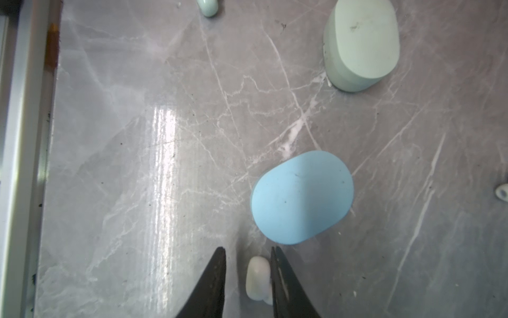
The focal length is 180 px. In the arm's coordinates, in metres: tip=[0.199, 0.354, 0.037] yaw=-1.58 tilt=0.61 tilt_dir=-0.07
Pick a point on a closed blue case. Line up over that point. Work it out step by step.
Closed blue case: pixel (302, 198)
Going straight down, the gripper lands at: (244, 241)
Gap right in the image ~ 0.030 m
Gap up in the image ~ 0.027 m
Image right, in the arm's axes = (cos(yaw), sin(yaw)) = (cos(-1.58), sin(-1.58)) = (-0.009, -1.000)
Image up, in the arm's axes = (-sin(yaw), cos(yaw)) = (1.000, -0.009)
Move = gap right * image right + gap up * image up = 0.030 * (-0.009, -1.000) + 0.027 * (1.000, -0.009) = (0.027, -0.030) m
New position = tip + move = (0.199, 0.354) + (0.027, -0.030) = (0.226, 0.324) m
Length of the move = sqrt(0.027**2 + (-0.030)**2) = 0.040 m
Lined up before moving (within 0.02 m)? 0.040 >= 0.02, so no
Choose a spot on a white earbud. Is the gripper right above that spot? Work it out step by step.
White earbud: pixel (257, 277)
Going straight down, the gripper lands at: (244, 241)
Gap right in the image ~ 0.007 m
Gap up in the image ~ -0.015 m
Image right, in the arm's axes = (cos(yaw), sin(yaw)) = (cos(-1.58), sin(-1.58)) = (-0.009, -1.000)
Image up, in the arm's axes = (-sin(yaw), cos(yaw)) = (1.000, -0.009)
Move = gap right * image right + gap up * image up = 0.007 * (-0.009, -1.000) + (-0.015) * (1.000, -0.009) = (-0.015, -0.007) m
New position = tip + move = (0.199, 0.354) + (-0.015, -0.007) = (0.184, 0.347) m
Length of the move = sqrt((-0.015)**2 + (-0.007)**2) = 0.017 m
Lined up (within 0.02 m)? 0.017 < 0.02, so yes
